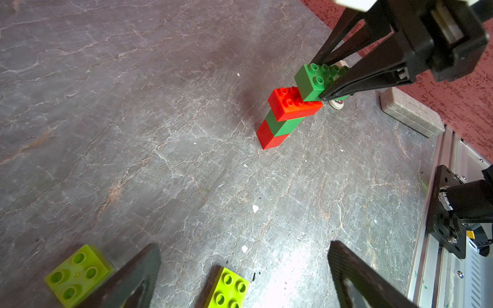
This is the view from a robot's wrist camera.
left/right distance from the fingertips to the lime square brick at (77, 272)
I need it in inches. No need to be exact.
Around 6 inches left.
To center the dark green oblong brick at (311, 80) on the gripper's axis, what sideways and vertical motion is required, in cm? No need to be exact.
To line the gripper up with the dark green oblong brick at (311, 80) in its own frame, it should move 7 centimeters right and 7 centimeters up.
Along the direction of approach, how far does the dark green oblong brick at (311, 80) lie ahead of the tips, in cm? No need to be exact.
Looks like 13 centimeters.
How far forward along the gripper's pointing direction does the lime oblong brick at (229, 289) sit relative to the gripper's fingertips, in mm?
I'd say 34 millimeters.
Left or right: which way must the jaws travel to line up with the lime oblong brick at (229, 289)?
Left for the lime oblong brick at (229, 289).
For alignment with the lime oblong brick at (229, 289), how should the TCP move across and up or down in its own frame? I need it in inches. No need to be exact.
To line the gripper up with the lime oblong brick at (229, 289) in its own frame, it should move 1 inch left and 4 inches down.
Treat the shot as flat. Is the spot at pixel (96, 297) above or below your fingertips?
The spot at pixel (96, 297) appears below the fingertips in the shot.
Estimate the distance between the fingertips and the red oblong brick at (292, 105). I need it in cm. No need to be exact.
The red oblong brick at (292, 105) is 15 centimeters away.
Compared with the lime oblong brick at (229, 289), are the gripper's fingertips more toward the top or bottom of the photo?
The gripper's fingertips are closer to the top edge than the lime oblong brick at (229, 289).
